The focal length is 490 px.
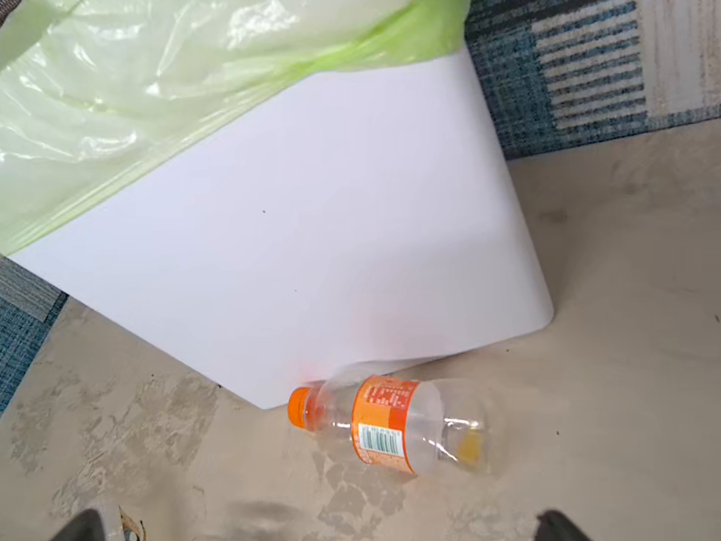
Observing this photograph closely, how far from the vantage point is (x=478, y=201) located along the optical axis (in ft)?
0.874

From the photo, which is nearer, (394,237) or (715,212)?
(394,237)

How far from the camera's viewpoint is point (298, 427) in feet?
1.266

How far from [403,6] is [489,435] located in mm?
266

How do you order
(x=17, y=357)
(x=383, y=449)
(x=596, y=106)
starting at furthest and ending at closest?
(x=17, y=357) → (x=596, y=106) → (x=383, y=449)

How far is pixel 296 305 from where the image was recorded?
328 millimetres

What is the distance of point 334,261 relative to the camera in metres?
0.294

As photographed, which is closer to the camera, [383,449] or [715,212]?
[383,449]

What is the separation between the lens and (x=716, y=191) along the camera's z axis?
366 millimetres

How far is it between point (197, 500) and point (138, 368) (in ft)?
0.676

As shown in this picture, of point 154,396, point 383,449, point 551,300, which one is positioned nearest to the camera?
point 383,449

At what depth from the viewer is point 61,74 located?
7.42 inches

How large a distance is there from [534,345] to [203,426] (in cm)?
31.4

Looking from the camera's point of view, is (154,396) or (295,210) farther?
(154,396)

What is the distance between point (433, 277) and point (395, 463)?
4.53 inches

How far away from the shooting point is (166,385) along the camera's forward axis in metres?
0.536

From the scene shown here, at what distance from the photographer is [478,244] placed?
29.3 cm

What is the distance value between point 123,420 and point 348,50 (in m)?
0.497

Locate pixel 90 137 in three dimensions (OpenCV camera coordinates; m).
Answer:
(-0.121, -0.056, 0.210)

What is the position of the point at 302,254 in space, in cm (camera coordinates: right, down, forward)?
(-3.6, -0.9, 28.8)

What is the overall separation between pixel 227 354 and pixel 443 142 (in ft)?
0.752

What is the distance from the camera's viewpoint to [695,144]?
0.390 meters

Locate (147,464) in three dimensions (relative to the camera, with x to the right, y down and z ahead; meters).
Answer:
(-0.217, 0.183, 0.486)
